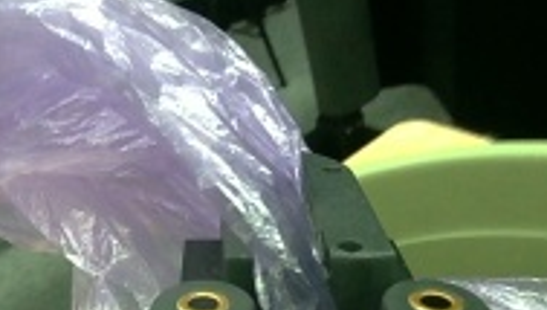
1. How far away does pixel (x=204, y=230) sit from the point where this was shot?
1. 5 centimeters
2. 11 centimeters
2
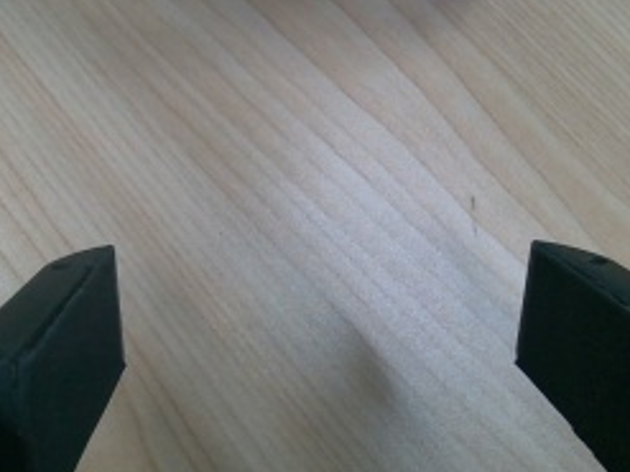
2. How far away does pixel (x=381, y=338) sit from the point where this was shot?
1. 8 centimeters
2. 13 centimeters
2
